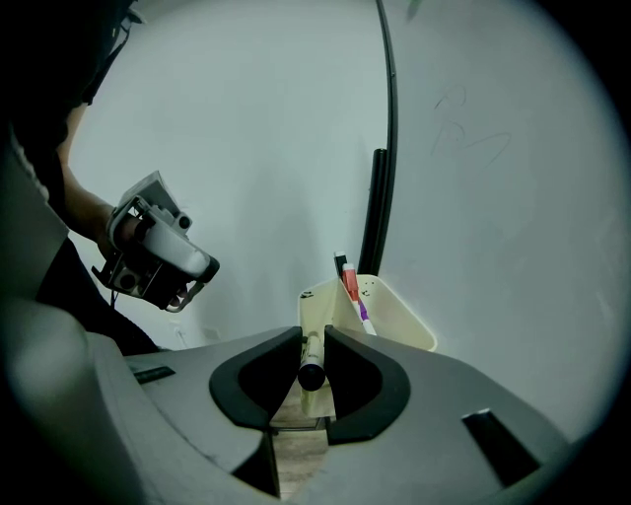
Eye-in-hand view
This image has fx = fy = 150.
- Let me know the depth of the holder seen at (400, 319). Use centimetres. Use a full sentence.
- The camera is separated from the holder seen at (400, 319) by 12.5 cm.
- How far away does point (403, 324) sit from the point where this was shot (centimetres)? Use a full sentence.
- From the lens, point (403, 324) is about 11.9 cm away.
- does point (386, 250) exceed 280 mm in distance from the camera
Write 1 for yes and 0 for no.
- 0
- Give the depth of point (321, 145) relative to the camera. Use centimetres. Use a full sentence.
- The z-distance from the camera to point (321, 145) is 51.0 cm.
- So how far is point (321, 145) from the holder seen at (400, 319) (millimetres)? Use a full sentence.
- Measured point to point, point (321, 145) and the holder seen at (400, 319) are 617 mm apart.
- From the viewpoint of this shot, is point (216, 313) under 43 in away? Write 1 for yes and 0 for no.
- 1
